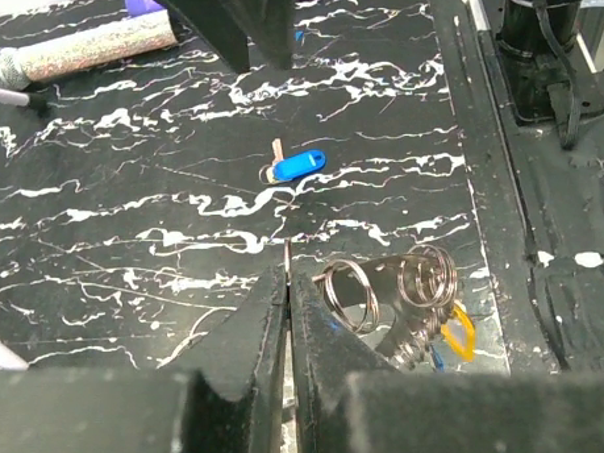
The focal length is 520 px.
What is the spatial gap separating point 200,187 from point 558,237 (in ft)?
0.99

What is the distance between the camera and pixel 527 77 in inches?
17.90

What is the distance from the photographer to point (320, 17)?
57.4 cm

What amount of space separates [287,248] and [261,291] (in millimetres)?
291

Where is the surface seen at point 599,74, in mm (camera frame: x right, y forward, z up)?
(260, 448, 133)

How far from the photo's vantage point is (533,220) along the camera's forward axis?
0.39 meters

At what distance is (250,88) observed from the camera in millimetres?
534

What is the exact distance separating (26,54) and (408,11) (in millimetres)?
439

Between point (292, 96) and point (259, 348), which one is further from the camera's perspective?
point (292, 96)

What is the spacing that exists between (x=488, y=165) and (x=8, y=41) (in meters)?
0.65

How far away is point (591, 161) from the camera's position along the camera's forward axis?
1.334 ft

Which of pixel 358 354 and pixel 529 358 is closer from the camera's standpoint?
pixel 358 354

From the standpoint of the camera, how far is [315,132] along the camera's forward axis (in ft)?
1.58

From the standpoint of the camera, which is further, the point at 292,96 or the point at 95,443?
the point at 292,96

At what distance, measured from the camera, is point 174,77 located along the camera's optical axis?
0.57 metres

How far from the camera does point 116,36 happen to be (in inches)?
22.99

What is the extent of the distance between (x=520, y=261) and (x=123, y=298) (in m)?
0.32

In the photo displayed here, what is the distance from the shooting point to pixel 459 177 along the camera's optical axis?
422 millimetres

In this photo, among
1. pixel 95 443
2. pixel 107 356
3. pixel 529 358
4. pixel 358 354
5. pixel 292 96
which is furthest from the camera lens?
pixel 292 96

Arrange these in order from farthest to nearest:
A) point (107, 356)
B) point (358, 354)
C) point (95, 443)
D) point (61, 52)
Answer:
point (61, 52) > point (107, 356) > point (358, 354) > point (95, 443)

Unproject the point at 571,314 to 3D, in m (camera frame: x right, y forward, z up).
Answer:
(0.183, 0.350, -0.059)

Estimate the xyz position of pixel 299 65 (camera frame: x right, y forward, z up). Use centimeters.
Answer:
(-0.3, 53.8, 16.9)

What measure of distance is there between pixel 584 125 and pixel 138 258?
39.2 centimetres
